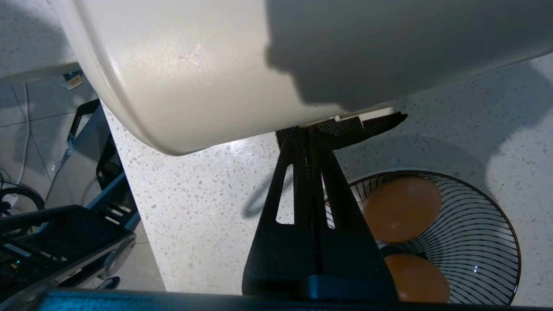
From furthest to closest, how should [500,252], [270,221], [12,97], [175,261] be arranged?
[12,97], [175,261], [500,252], [270,221]

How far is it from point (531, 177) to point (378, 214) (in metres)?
0.139

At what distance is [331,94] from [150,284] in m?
1.357

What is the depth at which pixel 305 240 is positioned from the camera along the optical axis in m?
0.077

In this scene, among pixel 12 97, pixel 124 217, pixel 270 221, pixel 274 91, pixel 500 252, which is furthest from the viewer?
pixel 12 97

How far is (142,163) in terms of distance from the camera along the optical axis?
0.794 ft

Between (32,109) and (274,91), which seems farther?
(32,109)

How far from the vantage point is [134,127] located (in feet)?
0.221

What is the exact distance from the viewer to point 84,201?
2.950 ft

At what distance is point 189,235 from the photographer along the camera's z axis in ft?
0.845

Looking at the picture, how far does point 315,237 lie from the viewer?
8.0 centimetres

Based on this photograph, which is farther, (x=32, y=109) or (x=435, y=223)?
(x=32, y=109)

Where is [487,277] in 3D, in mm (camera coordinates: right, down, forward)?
(176, 104, 232)

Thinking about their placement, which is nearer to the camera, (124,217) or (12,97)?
(124,217)

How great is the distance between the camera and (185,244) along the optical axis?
260 mm

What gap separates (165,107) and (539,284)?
1.141 feet

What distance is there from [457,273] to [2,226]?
0.687 meters

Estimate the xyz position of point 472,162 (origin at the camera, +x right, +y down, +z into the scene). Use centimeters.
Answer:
(15.9, 0.7, 22.7)

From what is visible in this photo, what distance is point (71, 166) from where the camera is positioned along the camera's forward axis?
0.883 m

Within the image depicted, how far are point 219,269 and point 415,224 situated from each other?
180 millimetres

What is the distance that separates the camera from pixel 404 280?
20.8 cm

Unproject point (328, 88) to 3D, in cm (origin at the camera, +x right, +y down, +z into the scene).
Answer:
(1.1, -1.5, 6.3)

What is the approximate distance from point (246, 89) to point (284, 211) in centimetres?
19.6
